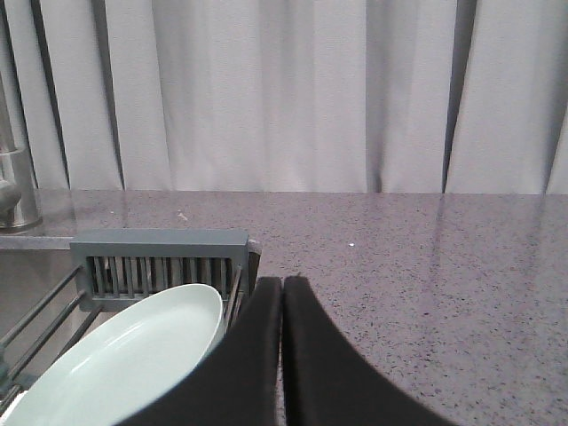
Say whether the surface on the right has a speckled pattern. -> Yes, the surface on the right is speckled.
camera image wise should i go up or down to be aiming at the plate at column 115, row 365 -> Down
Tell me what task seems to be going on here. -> It looks like a task of handling dishes, perhaps putting a plate into a rack or taking it out.
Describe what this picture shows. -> A pale plate sits by a grey slotted rack at the left of a speckled countertop, with light pleated fabric behind and a dark forked shape in front.
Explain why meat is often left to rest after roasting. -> Resting lets the juices settle back into the meat so that less runs out when it is cut.
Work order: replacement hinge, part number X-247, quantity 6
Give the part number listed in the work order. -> The part number is X-247.
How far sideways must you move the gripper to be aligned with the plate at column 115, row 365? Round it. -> 13 cm left
